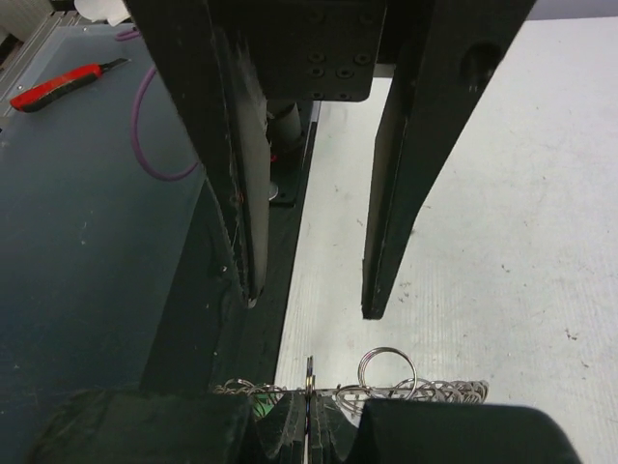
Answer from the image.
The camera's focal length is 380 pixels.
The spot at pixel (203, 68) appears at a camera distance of 3.5 inches.
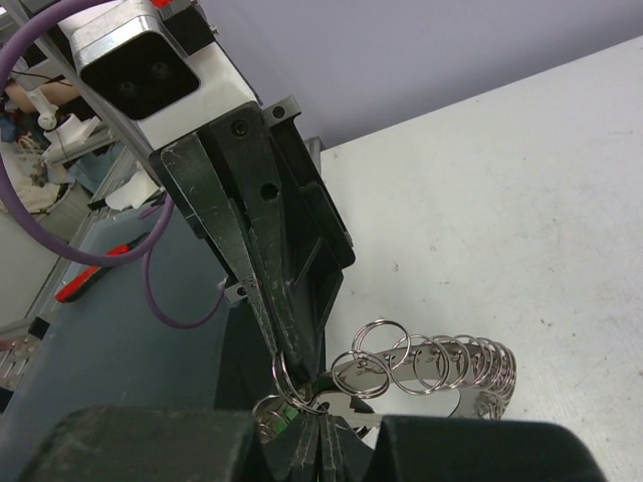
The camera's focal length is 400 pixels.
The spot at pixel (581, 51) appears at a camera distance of 19.6 inches.
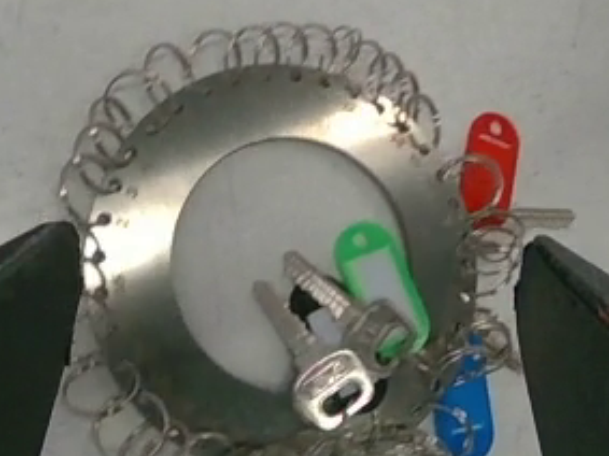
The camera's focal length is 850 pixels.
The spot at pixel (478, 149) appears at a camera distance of 13.0 inches.
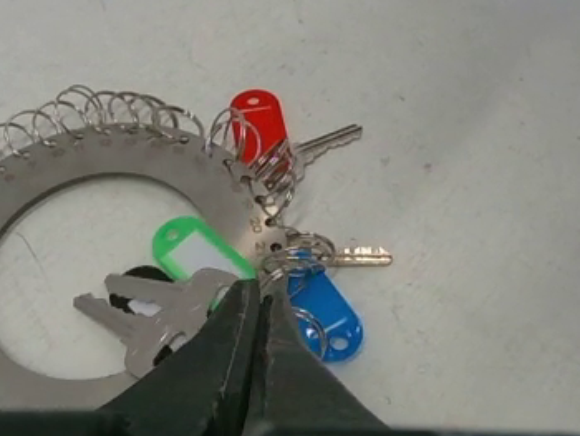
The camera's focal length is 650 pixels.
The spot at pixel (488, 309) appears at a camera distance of 9.4 inches.
